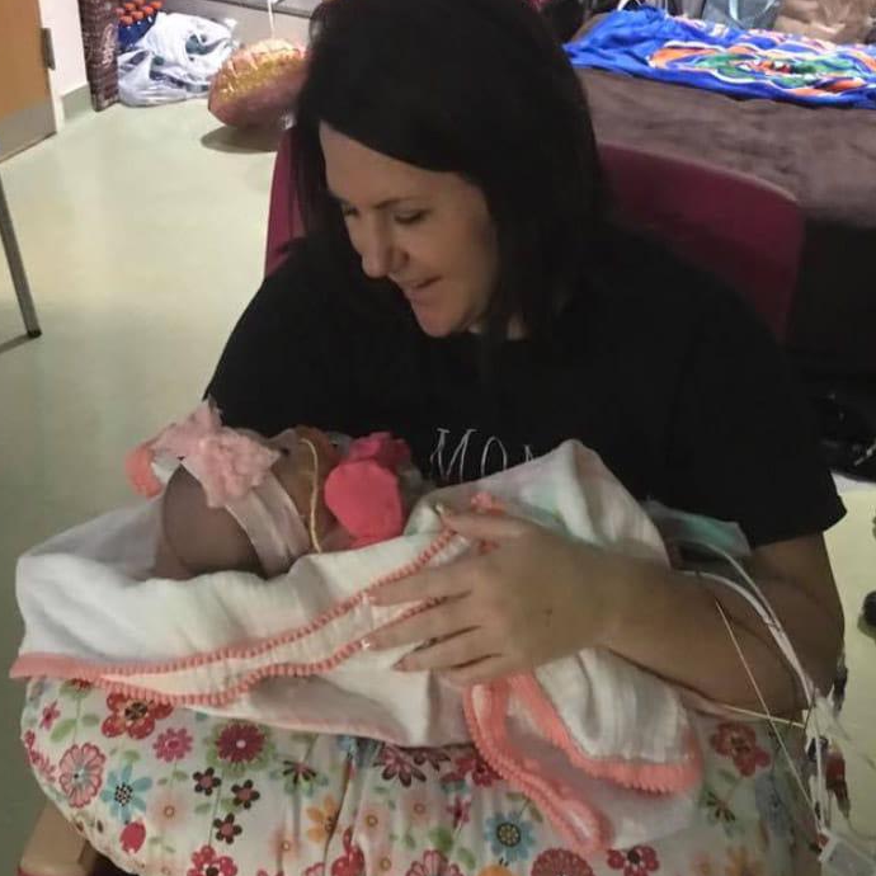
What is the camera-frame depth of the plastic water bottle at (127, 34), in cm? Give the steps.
Edge pixels: (125, 10), (124, 52)
True span across the view ≈ 16.7 cm
Apparent span = √((125 − 124)² + (52 − 10)²) = 42 px
Focal length ≈ 1020 px
Distance = focal length × true span / apparent span = 1020 × 16.7 / 42 = 405.6 cm
